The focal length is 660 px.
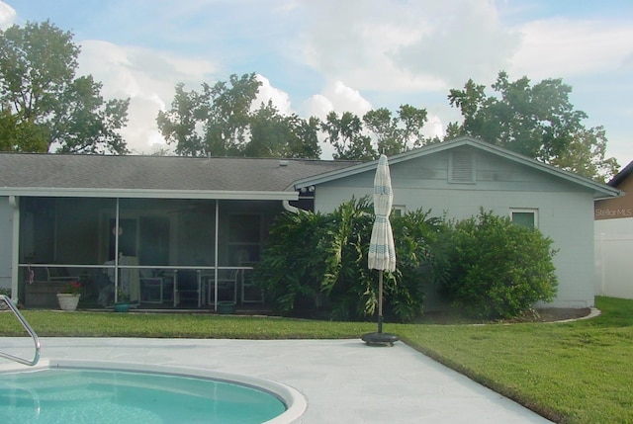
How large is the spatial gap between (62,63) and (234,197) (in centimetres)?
2926

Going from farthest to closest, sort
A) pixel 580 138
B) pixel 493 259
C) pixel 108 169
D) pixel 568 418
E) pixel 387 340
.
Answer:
pixel 580 138 > pixel 108 169 > pixel 493 259 > pixel 387 340 > pixel 568 418

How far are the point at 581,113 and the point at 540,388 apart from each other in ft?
106

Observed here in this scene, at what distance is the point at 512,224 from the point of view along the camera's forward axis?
541 inches

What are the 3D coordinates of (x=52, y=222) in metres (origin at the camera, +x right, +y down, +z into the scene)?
(-6.97, 0.29, 17.39)

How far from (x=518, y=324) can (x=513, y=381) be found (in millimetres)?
5598

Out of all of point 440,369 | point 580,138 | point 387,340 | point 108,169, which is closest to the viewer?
point 440,369

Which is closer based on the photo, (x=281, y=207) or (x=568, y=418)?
(x=568, y=418)

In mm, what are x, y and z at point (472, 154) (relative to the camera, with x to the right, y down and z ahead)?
(3547, -1306, 14984)

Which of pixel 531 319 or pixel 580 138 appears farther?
pixel 580 138

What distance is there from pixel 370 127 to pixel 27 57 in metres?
20.8

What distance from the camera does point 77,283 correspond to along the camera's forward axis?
47.4 ft

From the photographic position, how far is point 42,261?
16.9 m

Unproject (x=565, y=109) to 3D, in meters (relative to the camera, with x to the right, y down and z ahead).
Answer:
(13.76, -5.69, 36.41)

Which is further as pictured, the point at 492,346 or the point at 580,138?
the point at 580,138

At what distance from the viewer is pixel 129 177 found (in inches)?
623

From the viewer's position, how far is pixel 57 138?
122ft

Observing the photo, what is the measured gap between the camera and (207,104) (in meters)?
42.7

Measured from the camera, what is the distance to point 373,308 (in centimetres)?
1267

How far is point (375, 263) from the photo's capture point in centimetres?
1037

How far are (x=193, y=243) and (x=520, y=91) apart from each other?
25.5 meters

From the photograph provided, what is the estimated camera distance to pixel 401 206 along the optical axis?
48.8 feet

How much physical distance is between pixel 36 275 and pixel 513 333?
10.4m
